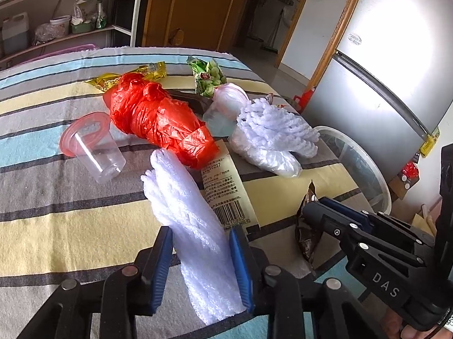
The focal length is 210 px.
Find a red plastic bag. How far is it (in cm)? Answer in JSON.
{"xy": [157, 114], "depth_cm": 14.9}
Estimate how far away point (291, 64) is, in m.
2.103
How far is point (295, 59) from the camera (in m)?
2.028
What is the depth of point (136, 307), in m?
0.063
